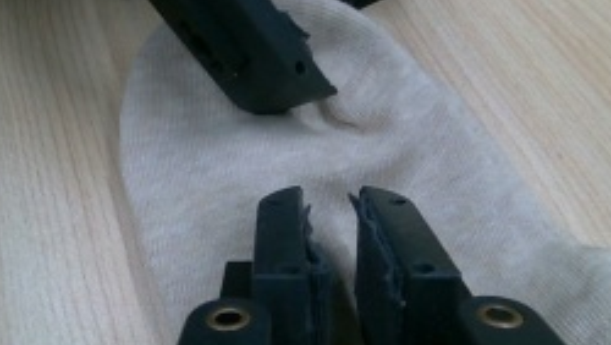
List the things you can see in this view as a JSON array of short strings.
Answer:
["pale grey knitted sock", "black gripper jaws at the bottom edge", "black gripper-like part at the top", "light wood-grain surface"]
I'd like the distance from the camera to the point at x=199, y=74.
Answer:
4.9 inches
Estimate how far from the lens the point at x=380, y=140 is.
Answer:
4.5 inches
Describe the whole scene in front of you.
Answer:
A pale grey knitted sock lies on a light wood-grain surface. Your two black jaws reach in from the bottom edge with a gap between them. Another black, gripper-like part comes in from the top, over the rounded end of the sock.
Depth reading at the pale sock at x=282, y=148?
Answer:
4.3 inches
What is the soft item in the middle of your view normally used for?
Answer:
Wearing on a foot
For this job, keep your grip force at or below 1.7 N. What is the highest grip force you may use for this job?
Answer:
1.7 N
